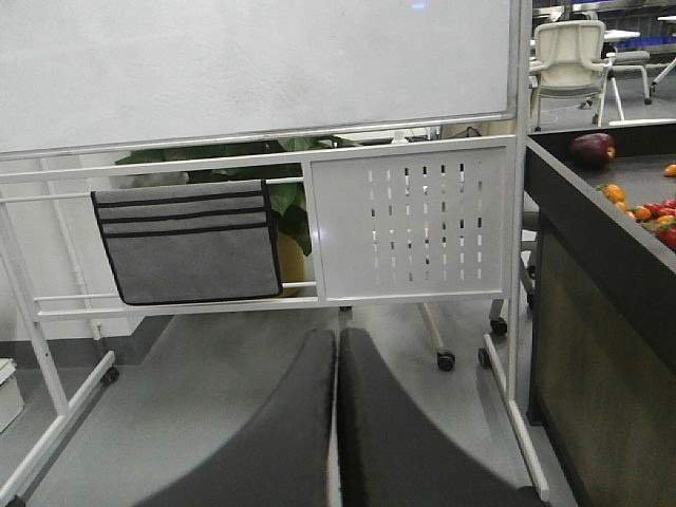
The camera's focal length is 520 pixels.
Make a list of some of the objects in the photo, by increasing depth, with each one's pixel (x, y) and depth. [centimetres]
orange fruit: [641, 213]; 84.9 cm
orange fruit: [616, 193]; 88.4 cm
white rolling whiteboard: [74, 73]; 109.7 cm
dark red eggplant: [592, 150]; 109.9 cm
white perforated panel: [437, 223]; 117.2 cm

